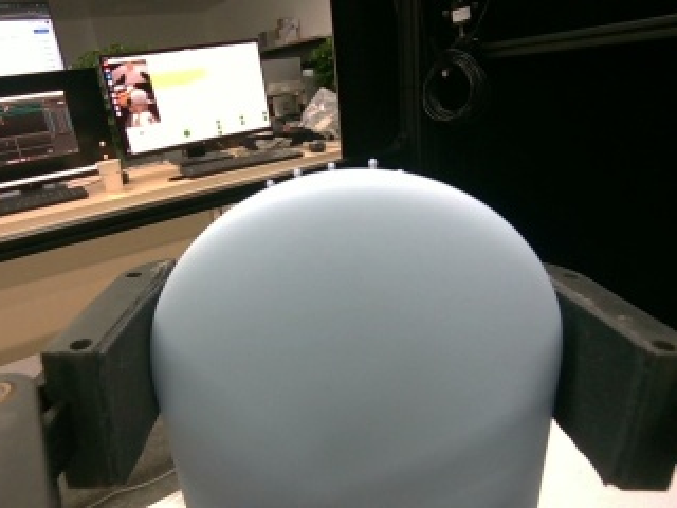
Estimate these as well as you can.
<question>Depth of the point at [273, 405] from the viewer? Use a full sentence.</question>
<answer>Looking through the camera, the point at [273, 405] is about 2.9 in away.</answer>
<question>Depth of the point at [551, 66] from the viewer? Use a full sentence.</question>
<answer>Looking through the camera, the point at [551, 66] is about 40.9 in away.</answer>
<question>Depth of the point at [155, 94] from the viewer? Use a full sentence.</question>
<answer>Looking through the camera, the point at [155, 94] is about 65.2 in away.</answer>
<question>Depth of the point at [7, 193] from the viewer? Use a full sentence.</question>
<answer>Looking through the camera, the point at [7, 193] is about 59.7 in away.</answer>
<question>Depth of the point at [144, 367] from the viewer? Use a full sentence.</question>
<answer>Looking through the camera, the point at [144, 367] is about 3.2 in away.</answer>
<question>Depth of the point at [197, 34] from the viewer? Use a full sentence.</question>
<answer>Looking through the camera, the point at [197, 34] is about 170.7 in away.</answer>
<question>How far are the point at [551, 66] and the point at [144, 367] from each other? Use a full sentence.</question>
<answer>In the real scene, the point at [551, 66] and the point at [144, 367] are separated by 45.8 in, point to point.</answer>
